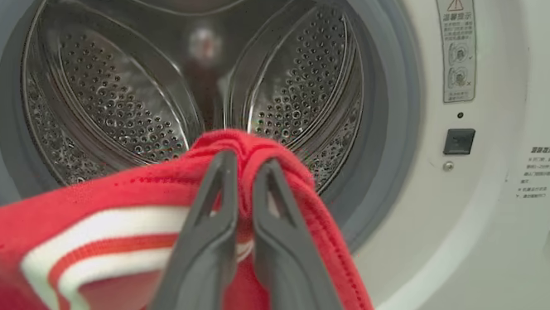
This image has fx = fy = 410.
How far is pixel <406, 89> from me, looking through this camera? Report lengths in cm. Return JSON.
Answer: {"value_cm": 26.6}
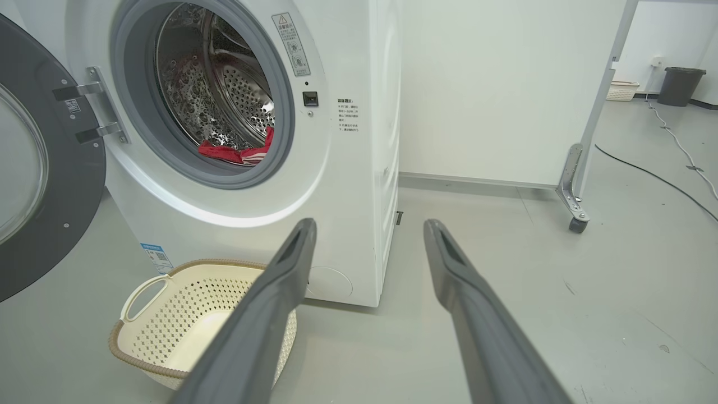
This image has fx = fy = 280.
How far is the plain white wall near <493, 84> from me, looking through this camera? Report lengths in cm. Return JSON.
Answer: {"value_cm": 78.4}
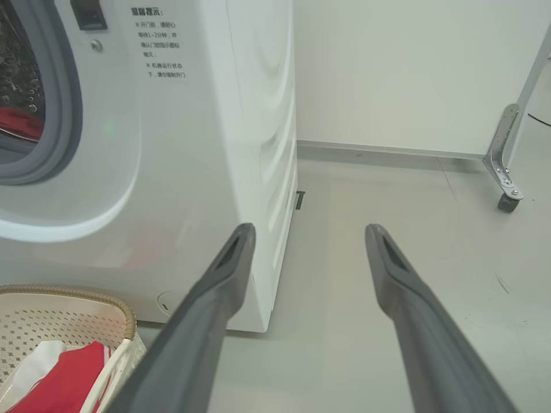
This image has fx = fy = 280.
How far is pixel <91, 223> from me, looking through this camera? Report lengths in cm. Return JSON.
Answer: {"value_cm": 34.0}
